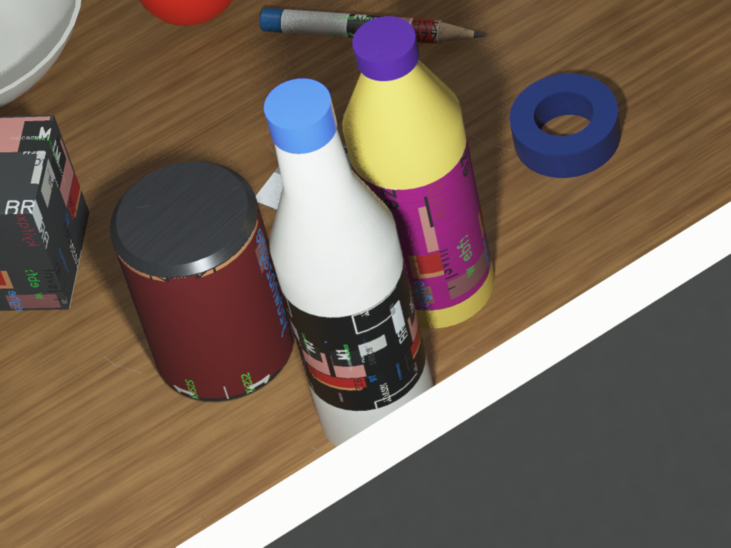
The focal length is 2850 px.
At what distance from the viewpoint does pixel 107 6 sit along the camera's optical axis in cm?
165.1

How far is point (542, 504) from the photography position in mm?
1118

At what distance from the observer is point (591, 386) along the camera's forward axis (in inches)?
42.70

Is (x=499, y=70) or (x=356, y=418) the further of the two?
(x=499, y=70)

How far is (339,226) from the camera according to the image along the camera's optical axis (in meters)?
1.297

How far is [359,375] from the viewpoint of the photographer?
53.76 inches

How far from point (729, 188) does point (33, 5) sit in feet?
1.401

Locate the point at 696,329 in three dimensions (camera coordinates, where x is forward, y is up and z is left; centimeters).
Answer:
(110.1, -2.1, -12.8)

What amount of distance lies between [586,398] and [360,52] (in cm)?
30.4

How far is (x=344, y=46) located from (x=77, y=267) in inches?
8.01

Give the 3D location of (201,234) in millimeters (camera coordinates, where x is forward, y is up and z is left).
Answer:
(1383, 19, 80)

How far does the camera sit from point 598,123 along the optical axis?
1.508 m

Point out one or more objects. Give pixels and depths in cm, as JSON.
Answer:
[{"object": "bottle", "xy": [340, 272], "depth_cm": 130.9}, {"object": "marker", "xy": [352, 23], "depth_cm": 159.3}]

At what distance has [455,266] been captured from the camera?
1.431 m

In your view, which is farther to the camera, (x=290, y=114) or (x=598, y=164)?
(x=598, y=164)

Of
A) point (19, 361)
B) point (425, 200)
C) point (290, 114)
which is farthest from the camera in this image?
point (19, 361)

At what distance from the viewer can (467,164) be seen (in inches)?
54.98

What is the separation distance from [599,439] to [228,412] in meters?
0.376
